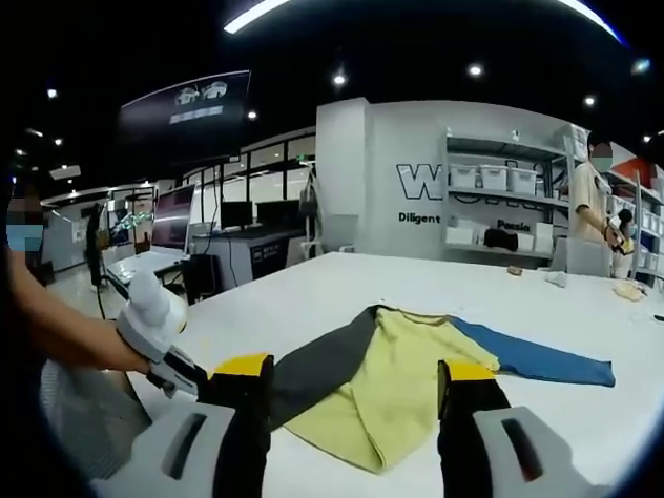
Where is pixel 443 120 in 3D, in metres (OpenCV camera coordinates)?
(1.368, -1.650, 2.192)

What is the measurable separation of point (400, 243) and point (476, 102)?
7.251ft

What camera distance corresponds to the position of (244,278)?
87.56 inches

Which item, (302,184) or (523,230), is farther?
(302,184)

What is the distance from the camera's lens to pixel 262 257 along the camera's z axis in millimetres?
2319

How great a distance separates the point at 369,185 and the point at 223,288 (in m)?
2.168

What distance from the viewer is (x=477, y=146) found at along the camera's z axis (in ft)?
5.968

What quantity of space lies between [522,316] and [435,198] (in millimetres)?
2304

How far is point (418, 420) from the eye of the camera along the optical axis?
19.2 cm

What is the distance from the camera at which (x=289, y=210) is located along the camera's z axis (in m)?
3.424

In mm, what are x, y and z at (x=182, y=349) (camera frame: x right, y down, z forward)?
(-309, 197, 342)

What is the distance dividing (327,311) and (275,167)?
392.1 centimetres

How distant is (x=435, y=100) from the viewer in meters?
2.181

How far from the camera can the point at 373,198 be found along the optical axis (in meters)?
2.782

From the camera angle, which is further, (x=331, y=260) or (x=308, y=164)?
(x=308, y=164)

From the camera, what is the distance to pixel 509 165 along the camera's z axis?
6.235 ft

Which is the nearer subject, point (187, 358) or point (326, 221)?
point (187, 358)
